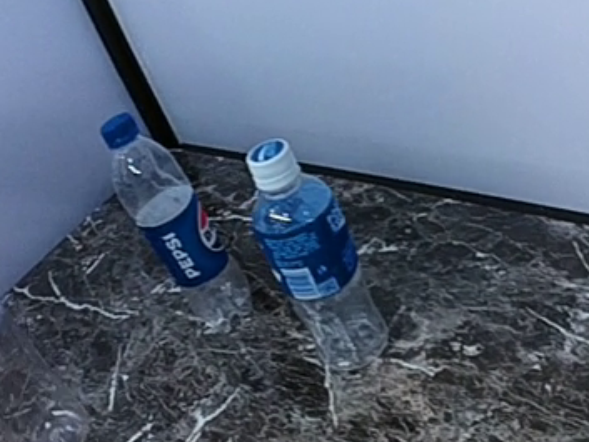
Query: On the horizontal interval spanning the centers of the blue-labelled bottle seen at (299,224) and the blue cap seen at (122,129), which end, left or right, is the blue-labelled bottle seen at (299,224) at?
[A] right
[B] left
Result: [A]
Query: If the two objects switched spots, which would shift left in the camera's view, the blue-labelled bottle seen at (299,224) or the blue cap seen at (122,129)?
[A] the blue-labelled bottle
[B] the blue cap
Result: [A]
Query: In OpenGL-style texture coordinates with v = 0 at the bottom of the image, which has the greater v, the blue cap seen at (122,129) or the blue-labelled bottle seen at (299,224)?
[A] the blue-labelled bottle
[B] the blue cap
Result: [B]
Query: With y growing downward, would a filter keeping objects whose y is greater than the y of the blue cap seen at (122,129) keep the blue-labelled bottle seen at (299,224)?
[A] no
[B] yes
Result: [B]
